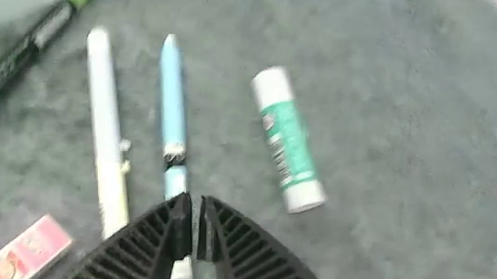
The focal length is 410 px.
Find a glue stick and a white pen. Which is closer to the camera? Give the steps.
Glue stick: at (286, 140), depth: about 22.7 cm
White pen: at (104, 126), depth: about 20.0 cm
Depths: 20.0 < 22.7
Closer: white pen
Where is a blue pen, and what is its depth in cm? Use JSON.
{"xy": [170, 108], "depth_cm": 21.9}
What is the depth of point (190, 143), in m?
0.223
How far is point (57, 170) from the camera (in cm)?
19.3
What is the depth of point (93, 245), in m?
0.185
